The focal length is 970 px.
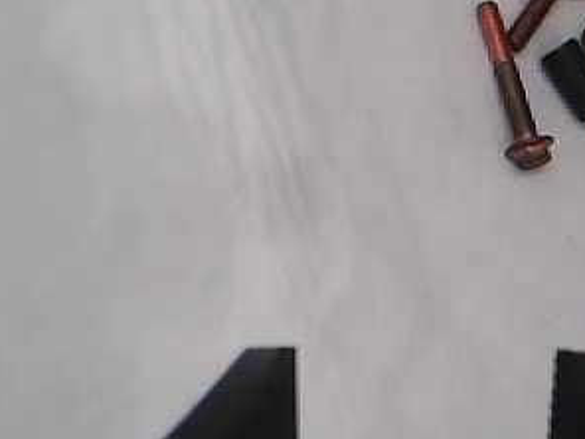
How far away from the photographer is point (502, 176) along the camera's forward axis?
0.386 meters

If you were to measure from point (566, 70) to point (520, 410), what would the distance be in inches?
5.52

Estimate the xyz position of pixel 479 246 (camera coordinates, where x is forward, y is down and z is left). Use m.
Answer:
(0.376, 0.011, -0.073)

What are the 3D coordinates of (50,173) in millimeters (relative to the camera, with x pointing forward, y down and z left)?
(335, -16, 78)

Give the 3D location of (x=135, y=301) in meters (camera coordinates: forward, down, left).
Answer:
(0.333, 0.027, 0.051)

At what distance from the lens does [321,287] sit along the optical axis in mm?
353

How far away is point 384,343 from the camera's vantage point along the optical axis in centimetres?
35.5

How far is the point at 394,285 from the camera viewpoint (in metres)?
0.362

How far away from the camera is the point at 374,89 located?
1.236 feet

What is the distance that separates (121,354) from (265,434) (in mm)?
237

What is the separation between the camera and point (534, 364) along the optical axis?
37.2 cm

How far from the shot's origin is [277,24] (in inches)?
14.58

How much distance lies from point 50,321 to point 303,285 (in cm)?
8.4

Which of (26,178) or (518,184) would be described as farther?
(518,184)

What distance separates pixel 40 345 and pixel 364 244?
11.5 centimetres

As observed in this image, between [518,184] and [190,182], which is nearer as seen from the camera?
[190,182]

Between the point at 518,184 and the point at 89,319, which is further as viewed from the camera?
the point at 518,184

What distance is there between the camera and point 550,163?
394mm

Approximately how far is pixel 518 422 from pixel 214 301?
0.123 m

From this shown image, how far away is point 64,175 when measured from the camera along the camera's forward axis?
1.102ft

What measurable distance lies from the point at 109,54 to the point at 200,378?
0.116 meters
